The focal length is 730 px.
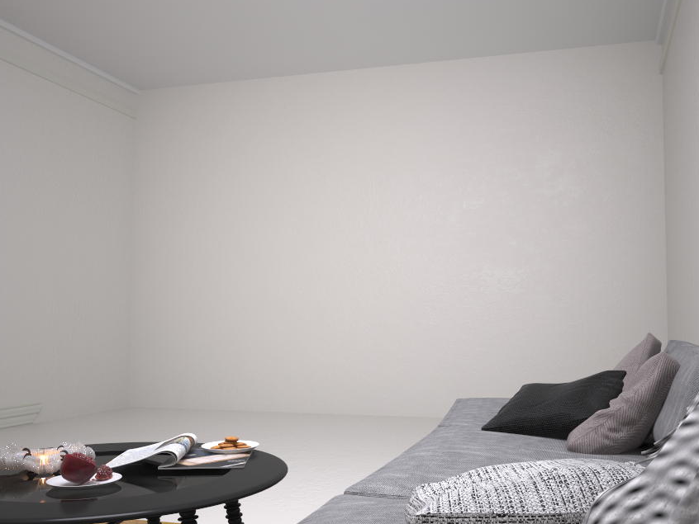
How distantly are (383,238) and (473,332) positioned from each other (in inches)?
46.9

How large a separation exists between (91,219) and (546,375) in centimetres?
437

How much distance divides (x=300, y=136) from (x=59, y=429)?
332 cm

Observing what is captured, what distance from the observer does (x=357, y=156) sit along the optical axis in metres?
6.85

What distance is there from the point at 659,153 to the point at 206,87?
4.33 m

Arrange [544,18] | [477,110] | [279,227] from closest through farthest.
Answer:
1. [544,18]
2. [477,110]
3. [279,227]

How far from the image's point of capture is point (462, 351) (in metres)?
6.38

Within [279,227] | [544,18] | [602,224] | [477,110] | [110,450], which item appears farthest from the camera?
[279,227]

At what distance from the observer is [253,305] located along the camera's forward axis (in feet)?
23.2

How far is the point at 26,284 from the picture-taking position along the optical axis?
6.18 m

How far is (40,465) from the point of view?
1894 mm

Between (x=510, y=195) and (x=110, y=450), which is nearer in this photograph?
(x=110, y=450)

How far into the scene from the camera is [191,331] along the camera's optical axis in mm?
7259

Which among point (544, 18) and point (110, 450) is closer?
point (110, 450)

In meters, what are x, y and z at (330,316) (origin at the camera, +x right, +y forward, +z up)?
(-0.18, 6.81, -0.51)

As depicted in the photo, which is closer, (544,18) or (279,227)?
(544,18)

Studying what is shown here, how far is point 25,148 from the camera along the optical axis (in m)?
6.22

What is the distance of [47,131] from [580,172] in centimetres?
458

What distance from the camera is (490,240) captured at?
6378 mm

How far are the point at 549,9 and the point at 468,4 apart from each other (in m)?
0.63

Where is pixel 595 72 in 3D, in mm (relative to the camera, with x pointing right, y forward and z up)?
(2105, 6203, 1628)

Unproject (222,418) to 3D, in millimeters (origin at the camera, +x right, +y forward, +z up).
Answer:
(-1103, 6428, -1371)

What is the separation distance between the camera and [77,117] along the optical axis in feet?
22.4
